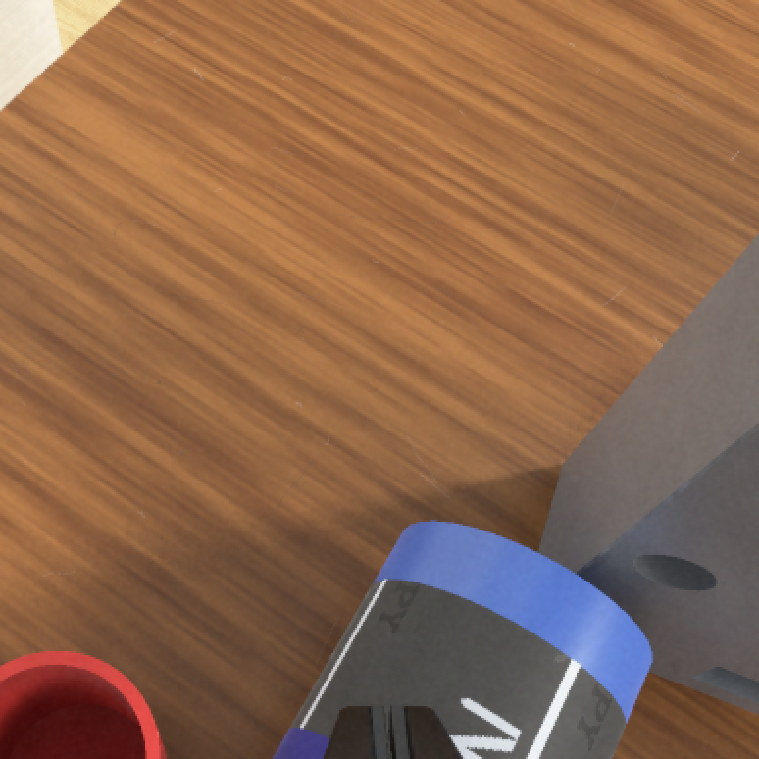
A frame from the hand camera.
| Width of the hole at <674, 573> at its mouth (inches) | 0.6 |
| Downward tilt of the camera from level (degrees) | 63 |
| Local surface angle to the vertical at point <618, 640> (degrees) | 55 |
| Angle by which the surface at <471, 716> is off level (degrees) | 3 |
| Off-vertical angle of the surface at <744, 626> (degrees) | 0 |
